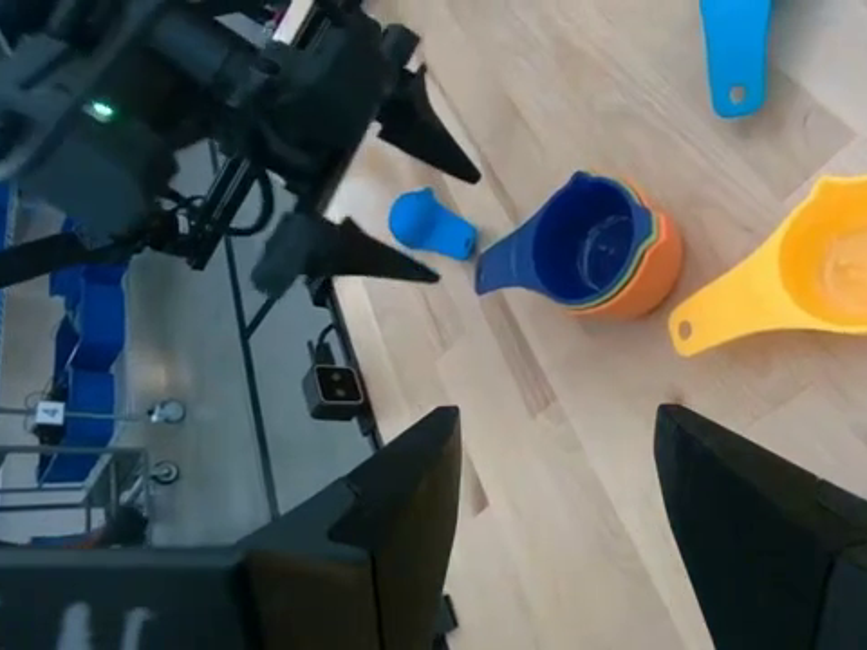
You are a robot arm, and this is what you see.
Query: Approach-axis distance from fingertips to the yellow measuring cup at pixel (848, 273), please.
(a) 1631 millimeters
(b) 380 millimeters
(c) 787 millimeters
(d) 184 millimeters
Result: d
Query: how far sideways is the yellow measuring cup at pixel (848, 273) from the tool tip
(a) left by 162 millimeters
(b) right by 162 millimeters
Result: b
